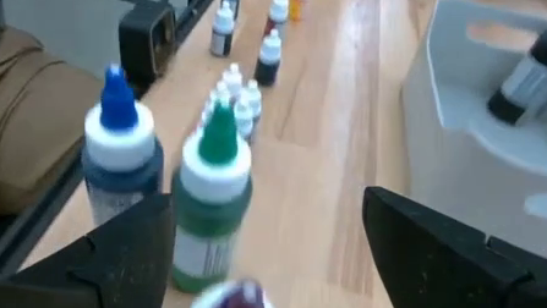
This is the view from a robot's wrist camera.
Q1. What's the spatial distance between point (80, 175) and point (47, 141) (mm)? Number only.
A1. 337

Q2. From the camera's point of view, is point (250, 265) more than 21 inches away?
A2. Nope.

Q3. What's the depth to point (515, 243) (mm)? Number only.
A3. 241

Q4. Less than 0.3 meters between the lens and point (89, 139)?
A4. Yep.

